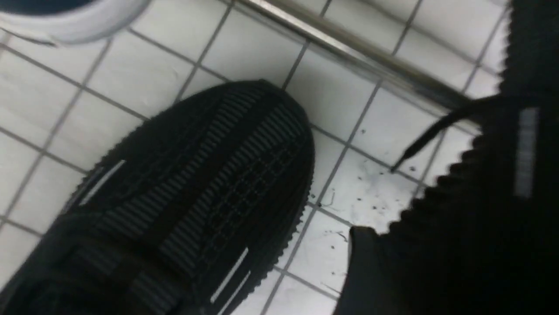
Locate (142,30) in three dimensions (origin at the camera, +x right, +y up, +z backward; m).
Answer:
(-0.073, 0.069, -0.209)

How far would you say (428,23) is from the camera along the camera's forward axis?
221 millimetres

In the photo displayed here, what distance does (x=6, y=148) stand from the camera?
7.83 inches

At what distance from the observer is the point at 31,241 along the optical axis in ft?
0.649

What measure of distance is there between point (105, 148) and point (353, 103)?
13.2 centimetres

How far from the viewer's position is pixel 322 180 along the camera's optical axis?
0.210 m

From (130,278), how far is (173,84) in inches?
4.16

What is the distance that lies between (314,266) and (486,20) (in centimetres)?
16.4

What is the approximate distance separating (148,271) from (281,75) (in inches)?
4.74

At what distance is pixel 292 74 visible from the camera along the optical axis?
0.213m

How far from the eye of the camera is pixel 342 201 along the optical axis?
0.691 ft

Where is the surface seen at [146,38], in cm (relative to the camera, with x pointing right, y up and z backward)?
(-7.0, 6.4, -20.9)

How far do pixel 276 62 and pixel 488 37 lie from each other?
11.8 centimetres

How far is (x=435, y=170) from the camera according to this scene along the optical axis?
0.708 feet

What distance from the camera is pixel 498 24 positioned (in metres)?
0.222

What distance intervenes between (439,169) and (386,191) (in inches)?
1.27

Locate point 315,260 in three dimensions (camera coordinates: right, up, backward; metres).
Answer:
(0.019, -0.052, -0.206)

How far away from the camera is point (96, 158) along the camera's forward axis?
0.664 ft
